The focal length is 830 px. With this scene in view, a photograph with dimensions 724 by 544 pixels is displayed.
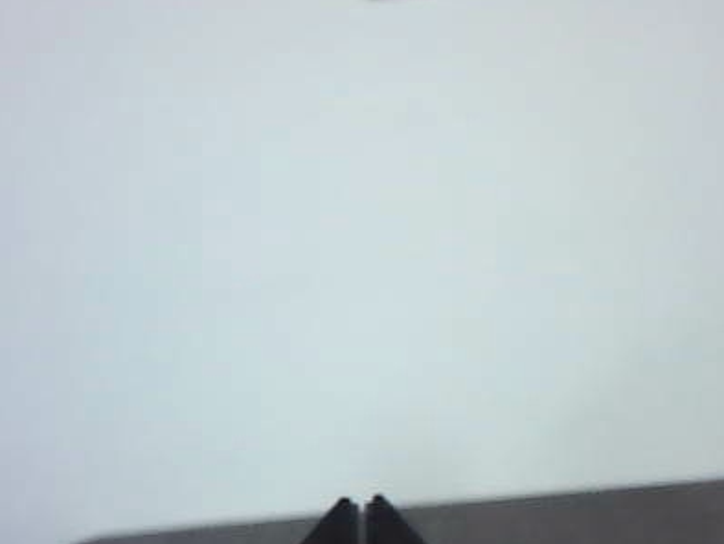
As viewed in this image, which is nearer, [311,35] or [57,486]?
[311,35]

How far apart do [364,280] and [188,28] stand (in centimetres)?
26.2

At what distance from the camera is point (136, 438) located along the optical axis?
30.37 inches

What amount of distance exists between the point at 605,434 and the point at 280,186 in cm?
38.0

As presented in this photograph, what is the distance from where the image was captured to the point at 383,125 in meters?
0.732

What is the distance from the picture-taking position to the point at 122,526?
2.583ft

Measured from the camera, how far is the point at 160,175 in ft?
2.416

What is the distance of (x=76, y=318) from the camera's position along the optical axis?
752 mm

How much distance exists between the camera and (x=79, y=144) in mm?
733

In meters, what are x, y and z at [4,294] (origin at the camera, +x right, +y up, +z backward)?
(-0.319, -0.021, -0.749)

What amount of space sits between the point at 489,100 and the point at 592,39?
9.9cm

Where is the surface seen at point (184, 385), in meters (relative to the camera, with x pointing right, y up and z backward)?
(-0.163, -0.104, -0.763)

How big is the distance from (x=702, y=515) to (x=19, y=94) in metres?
0.698

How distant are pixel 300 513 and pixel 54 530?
23.4cm

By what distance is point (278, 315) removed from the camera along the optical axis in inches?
29.68

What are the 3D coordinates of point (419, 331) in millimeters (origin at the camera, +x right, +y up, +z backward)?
(53, -55, -757)

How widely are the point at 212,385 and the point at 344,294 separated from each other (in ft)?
0.487

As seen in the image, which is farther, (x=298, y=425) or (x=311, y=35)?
(x=298, y=425)

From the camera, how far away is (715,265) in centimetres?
75.1

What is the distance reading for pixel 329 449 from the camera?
30.59 inches
